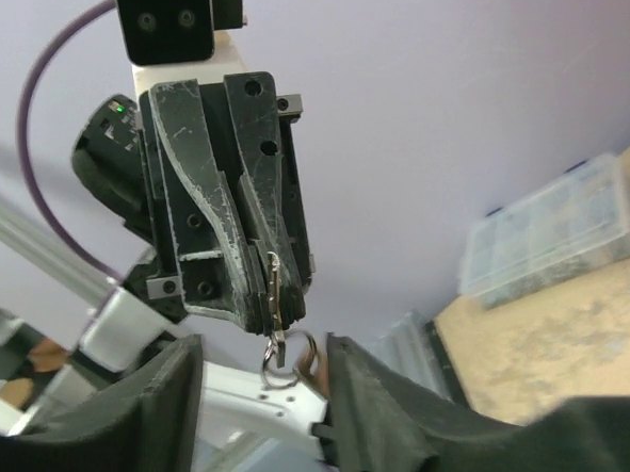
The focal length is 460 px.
I'd like the distance from the camera to the key @ (273, 279). I need it in mm.
=> Its depth is about 138 mm.
I'd like the distance from the camera to the spot at (225, 126). I need it in mm.
=> Its depth is about 194 mm.
I'd like the distance from the camera to the spot at (441, 129). I need it in mm.
=> Its depth is about 643 mm.
I'd like the distance from the camera to the spot at (518, 385). I need it in mm.
=> Its depth is about 501 mm.
I'd like the distance from the camera to the spot at (448, 70). I need it in mm.
=> Its depth is about 613 mm.
